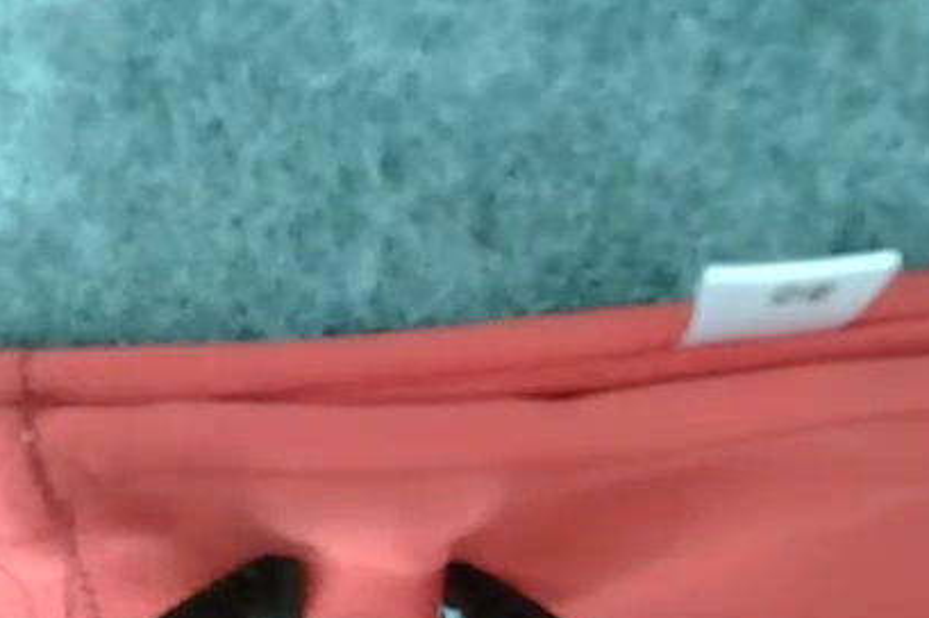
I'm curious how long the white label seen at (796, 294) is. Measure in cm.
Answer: 2.0 centimeters
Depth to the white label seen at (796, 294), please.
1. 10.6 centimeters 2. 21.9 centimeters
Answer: 1
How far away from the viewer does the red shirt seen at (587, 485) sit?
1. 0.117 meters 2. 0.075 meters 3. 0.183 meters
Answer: 1
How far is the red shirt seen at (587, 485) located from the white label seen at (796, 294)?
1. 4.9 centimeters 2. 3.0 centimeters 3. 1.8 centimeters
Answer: 2
